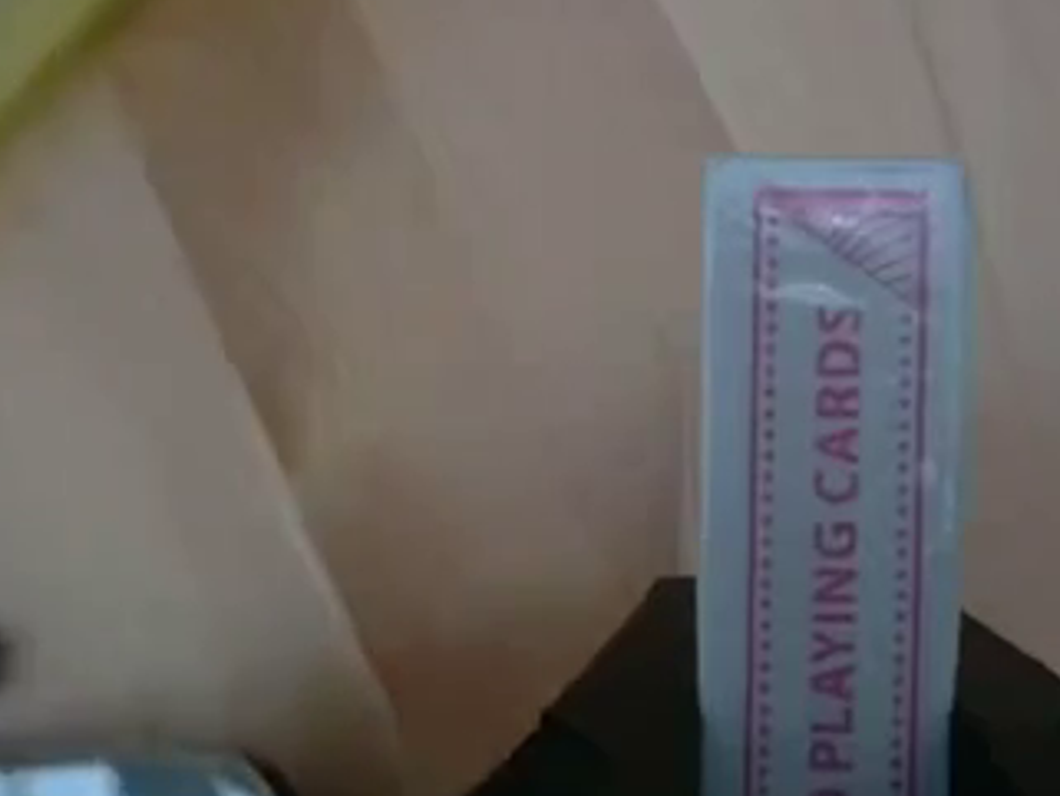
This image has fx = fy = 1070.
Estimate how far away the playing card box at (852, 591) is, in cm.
7.4
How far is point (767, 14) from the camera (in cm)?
16.5
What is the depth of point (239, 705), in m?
0.173
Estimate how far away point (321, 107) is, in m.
0.175
